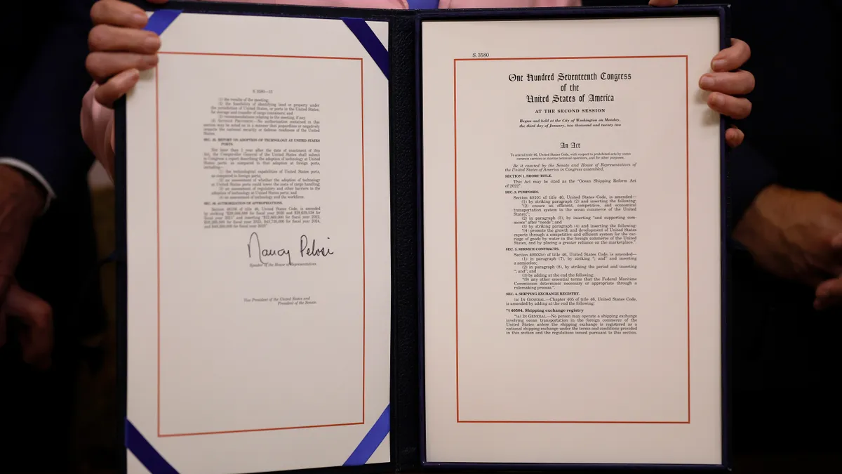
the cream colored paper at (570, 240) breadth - 255 mm
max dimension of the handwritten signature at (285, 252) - 72 mm
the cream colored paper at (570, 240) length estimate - 381 mm
